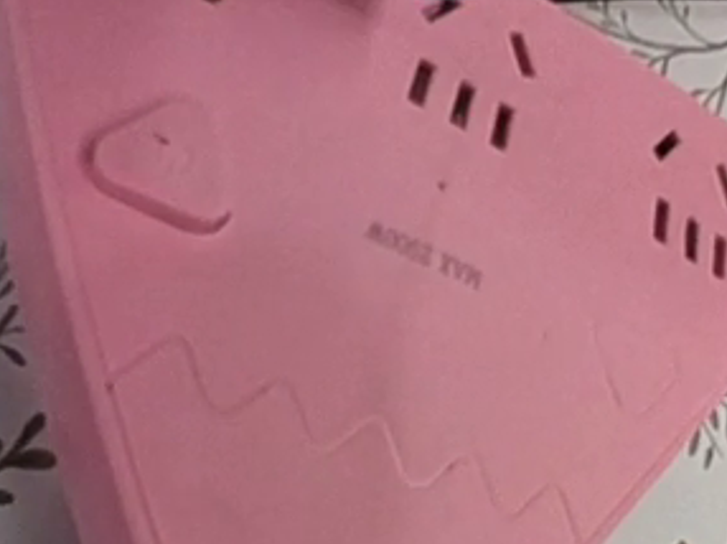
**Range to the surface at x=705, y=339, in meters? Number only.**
0.119

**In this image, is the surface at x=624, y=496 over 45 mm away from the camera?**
Yes

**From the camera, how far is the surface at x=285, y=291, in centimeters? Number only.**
9.3

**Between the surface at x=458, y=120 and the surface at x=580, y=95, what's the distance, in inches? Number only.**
0.9

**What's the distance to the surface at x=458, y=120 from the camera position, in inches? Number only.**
4.4

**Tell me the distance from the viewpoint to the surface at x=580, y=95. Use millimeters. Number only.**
123

